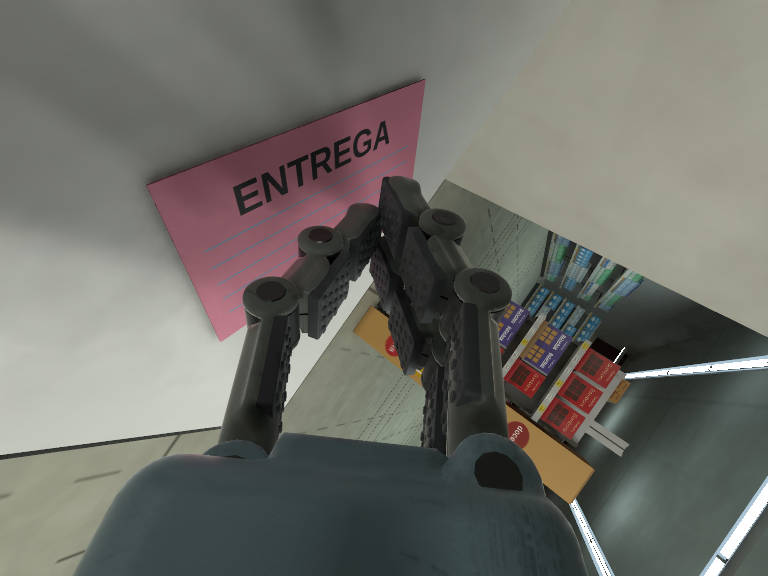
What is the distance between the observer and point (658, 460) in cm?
624.4

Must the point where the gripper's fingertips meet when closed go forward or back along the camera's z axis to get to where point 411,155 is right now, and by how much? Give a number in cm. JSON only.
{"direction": "forward", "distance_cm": 5.0}

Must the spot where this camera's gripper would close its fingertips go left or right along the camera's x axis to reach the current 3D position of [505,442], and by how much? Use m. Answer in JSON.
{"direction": "right", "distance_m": 0.023}

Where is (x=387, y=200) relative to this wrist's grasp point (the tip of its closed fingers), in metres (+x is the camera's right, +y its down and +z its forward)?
(0.004, -0.010, -0.016)

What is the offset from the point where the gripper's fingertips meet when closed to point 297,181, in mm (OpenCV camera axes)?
(-31, -21, -1)

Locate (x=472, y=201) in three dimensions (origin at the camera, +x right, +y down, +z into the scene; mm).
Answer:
(779, -761, 3272)

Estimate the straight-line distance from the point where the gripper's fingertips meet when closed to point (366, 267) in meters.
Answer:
0.08

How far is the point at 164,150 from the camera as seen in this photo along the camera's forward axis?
0.10 m

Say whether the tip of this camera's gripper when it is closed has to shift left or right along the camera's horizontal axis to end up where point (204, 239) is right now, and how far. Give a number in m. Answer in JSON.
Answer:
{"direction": "left", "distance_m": 0.058}

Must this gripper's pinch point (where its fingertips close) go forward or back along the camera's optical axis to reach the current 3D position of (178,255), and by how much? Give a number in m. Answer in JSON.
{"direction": "back", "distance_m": 0.021}

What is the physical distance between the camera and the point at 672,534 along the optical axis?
464.7cm

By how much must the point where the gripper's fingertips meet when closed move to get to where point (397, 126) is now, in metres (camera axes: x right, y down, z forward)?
(0.009, -0.054, 0.028)

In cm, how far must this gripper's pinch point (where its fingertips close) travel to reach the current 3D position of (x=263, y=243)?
4.5

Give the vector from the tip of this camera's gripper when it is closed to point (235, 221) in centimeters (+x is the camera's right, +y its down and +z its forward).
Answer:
(-5.0, -0.3, -1.4)

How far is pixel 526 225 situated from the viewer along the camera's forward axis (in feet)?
17.96

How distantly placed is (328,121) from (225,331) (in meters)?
0.09

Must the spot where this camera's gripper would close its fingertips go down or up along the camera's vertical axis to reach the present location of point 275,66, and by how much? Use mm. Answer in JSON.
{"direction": "up", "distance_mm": 48}

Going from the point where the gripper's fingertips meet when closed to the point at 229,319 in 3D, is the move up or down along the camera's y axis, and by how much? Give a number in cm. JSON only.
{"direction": "down", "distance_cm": 3.4}

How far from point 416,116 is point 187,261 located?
12.3cm

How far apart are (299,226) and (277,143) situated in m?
0.04
